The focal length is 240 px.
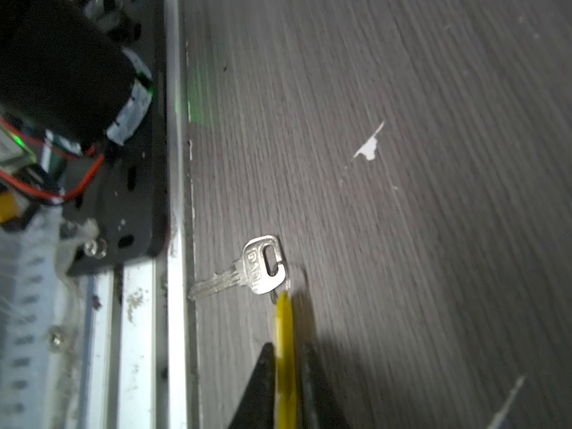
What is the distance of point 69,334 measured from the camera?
0.132m

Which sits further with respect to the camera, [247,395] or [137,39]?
[137,39]

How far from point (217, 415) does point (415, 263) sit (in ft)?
0.344

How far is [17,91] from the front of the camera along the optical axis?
4.40 inches

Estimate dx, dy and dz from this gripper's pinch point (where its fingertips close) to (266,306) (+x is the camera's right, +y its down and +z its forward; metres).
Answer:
(-0.009, -0.012, 0.017)

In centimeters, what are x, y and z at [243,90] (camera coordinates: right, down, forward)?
(-2.6, -7.1, 14.8)

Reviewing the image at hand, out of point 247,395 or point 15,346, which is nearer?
point 247,395

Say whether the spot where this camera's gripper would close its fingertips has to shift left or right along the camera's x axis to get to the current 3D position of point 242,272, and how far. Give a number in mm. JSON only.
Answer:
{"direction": "left", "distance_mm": 22}

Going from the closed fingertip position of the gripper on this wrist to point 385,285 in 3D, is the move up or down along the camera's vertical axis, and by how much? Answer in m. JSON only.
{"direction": "up", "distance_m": 0.024}

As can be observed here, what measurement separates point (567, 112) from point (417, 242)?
76mm

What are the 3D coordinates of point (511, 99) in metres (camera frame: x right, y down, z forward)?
(0.097, -0.046, 0.103)

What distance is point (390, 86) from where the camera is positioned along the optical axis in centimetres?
12.0

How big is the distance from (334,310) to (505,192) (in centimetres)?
8.2

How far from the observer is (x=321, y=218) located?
0.371ft

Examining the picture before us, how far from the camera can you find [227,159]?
0.138m

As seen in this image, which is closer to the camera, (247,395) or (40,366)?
(247,395)

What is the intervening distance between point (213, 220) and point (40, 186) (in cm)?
12.0

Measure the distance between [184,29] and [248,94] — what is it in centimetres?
8.6

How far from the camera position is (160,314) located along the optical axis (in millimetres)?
125

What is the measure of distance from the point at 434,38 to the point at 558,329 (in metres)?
0.126

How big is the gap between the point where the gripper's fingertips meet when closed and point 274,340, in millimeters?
13

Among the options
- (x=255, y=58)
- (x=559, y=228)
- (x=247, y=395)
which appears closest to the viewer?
(x=247, y=395)

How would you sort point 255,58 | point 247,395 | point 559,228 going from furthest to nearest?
point 255,58
point 559,228
point 247,395

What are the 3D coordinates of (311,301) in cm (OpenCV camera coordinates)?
(1.1, 3.6, 10.5)

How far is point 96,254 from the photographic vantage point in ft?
0.426

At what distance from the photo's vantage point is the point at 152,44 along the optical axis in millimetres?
162

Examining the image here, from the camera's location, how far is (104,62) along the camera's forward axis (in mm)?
130
